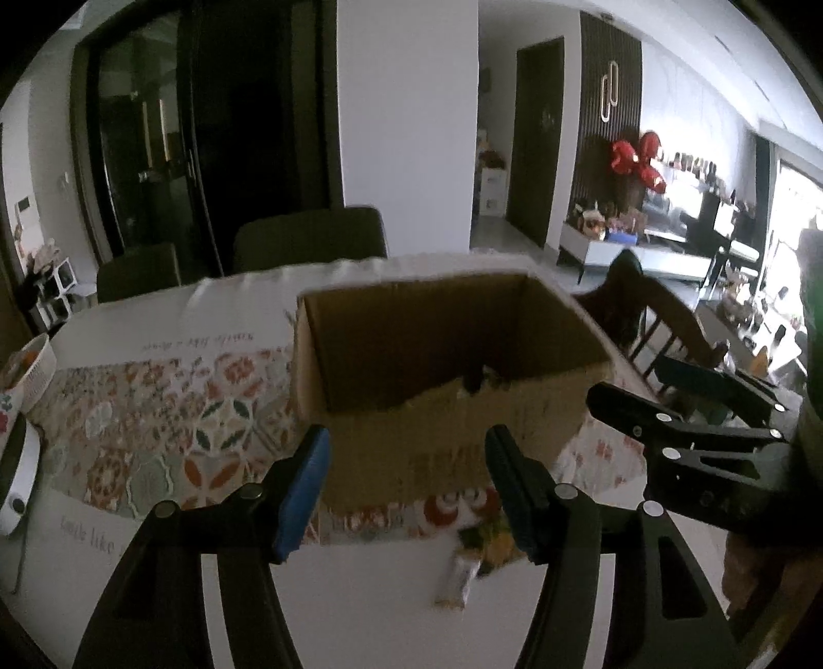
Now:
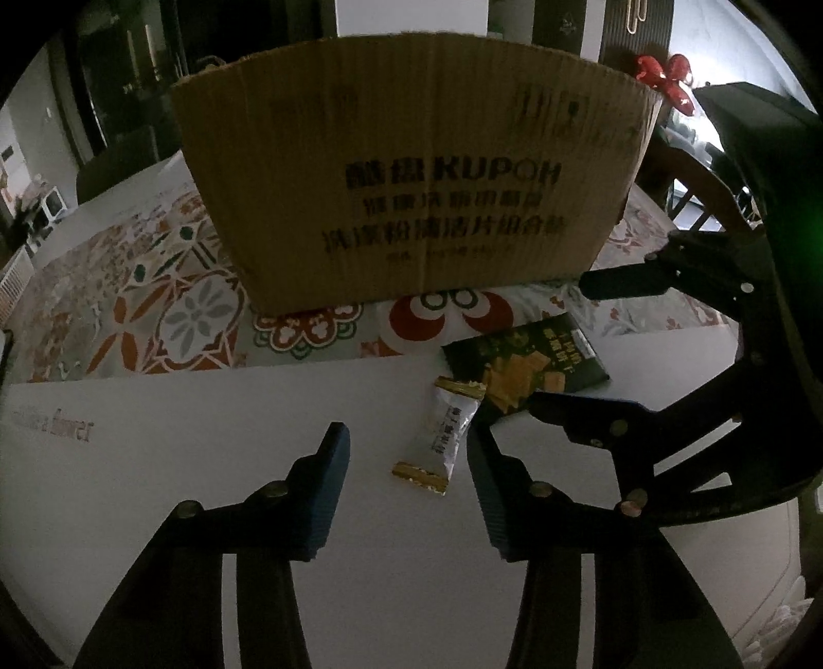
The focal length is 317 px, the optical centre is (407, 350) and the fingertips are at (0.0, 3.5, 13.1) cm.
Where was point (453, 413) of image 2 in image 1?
[466, 572]
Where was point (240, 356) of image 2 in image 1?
[324, 535]
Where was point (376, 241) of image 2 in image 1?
[419, 480]
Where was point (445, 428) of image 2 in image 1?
[462, 580]
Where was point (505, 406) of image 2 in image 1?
[496, 564]
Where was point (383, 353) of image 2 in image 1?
[421, 535]
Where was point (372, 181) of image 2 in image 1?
[422, 460]
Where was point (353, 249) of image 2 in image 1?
[405, 484]
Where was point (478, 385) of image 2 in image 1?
[479, 553]
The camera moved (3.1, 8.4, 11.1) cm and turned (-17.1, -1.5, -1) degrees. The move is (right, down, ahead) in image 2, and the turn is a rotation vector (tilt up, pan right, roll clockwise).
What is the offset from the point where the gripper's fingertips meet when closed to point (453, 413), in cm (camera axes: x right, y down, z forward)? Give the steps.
Match in image 1: (466, 572)
Lens distortion: too large to triangulate
Depth by eye ≈ 14.4 cm
Right of the camera = (x − centre x) × depth / focal length = (453 − 407) × 14.4 / 317 = 2.1 cm
Down from the camera = (y − centre y) × depth / focal length = (413 − 350) × 14.4 / 317 = 2.9 cm
From the fingertips = (right, down, depth) − fingertips = (2.1, 2.9, 14.4) − (0.0, 3.5, 13.1) = (2.1, -0.6, 1.3) cm
Would closing now pinch that exact spot? maybe
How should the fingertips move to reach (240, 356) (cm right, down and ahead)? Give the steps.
Match in image 1: (324, 535)
Lens distortion: significant, but it mostly cancels in the depth
Corrected for the turn = (324, 535) rotated by (17.1, 1.5, 1) degrees = (340, 422)
Parallax in x = 340 − 240 = 100 px
Pixels from centre = 340 − 407 = -67 px
Depth = (focal length × move right − pixels from centre × move ahead) / parallax = (317 × 3.1 − (-67) × 11.1) / 100 = (982.7 − (-743.7)) / 100 = 1726.4 / 100 = 17.3 cm
Right of the camera ≈ -10.2 cm
Down from the camera ≈ 0.4 cm
From the fingertips = (right, down, depth) − fingertips = (-10.2, 0.4, 17.3) − (0.0, 3.5, 13.1) = (-10.2, -3.1, 4.2) cm
Would closing now pinch that exact spot? no
